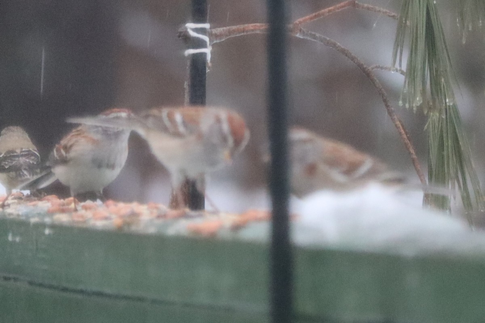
[request] Roughly how long would you say the white wire wrapped on pole is, in metres?
[reply] 0.034
[request] Planning a pinch grasp on the white wire wrapped on pole: how wide is it, in metres?
[reply] 0.022
[request] How far from the white wire wrapped on pole at (201, 36) is the bare tree branch at (376, 84), in metres?
[reply] 0.145
[request] distance camera the white wire wrapped on pole
I need it in metres.
[reply] 0.574
